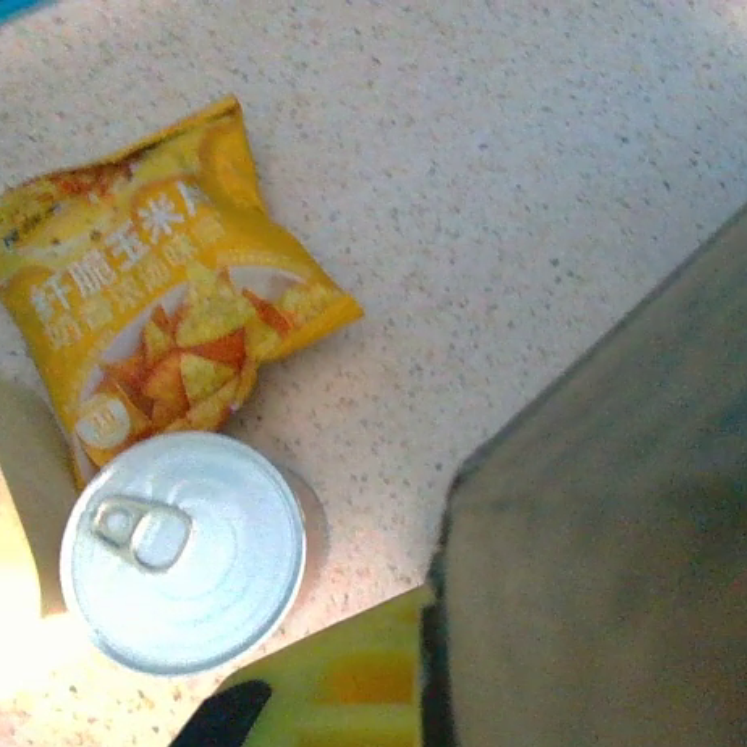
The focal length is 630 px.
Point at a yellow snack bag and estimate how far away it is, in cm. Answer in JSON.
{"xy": [146, 275], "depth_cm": 24.8}
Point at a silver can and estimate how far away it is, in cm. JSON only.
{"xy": [181, 550], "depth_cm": 19.7}
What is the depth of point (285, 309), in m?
0.248
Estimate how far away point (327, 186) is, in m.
0.299
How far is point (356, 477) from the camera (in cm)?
26.6
